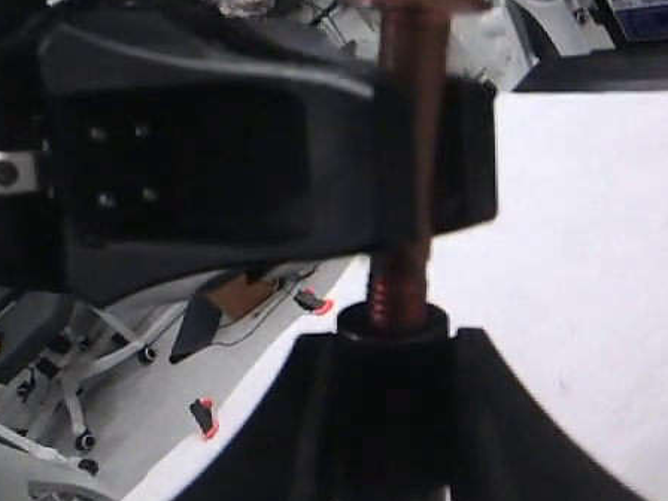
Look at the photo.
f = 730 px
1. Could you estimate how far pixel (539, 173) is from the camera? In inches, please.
Pixel (539, 173) has a depth from the camera of 25.0 inches.
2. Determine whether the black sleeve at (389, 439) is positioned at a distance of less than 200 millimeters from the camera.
yep
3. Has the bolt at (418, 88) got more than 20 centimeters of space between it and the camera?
nope
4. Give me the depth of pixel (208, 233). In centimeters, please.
In this image, the depth of pixel (208, 233) is roughly 11.8 centimeters.
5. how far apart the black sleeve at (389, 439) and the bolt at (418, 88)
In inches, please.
A straight line from the black sleeve at (389, 439) to the bolt at (418, 88) would be 1.9 inches long.
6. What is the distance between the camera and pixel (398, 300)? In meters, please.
Measured from the camera, pixel (398, 300) is 0.105 meters away.
